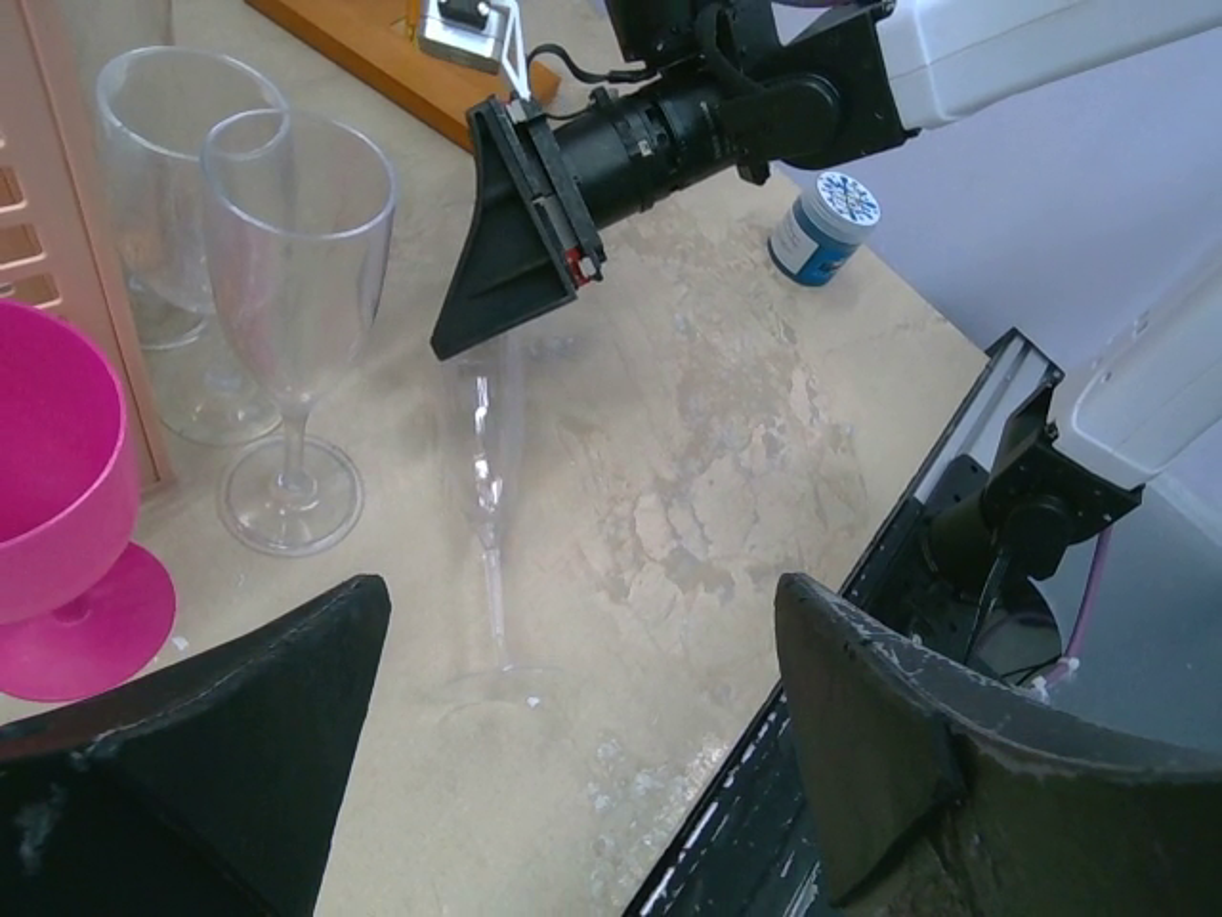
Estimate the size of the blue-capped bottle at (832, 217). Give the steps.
Physical size ≈ 8.9 cm
Opposite edges: (785, 271), (861, 185)
Size in pixels = √((861 − 785)² + (271 − 185)²) = 115 px
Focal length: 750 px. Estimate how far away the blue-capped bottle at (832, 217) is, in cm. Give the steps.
Depth = focal length × physical size / size in pixels = 750 × 8.9 / 115 = 58.0 cm
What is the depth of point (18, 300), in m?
0.227
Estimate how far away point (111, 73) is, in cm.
24.3
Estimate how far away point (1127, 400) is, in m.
0.367
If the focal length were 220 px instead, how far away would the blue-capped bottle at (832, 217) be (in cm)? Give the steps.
Depth = focal length × physical size / size in pixels = 220 × 8.9 / 115 = 17.0 cm
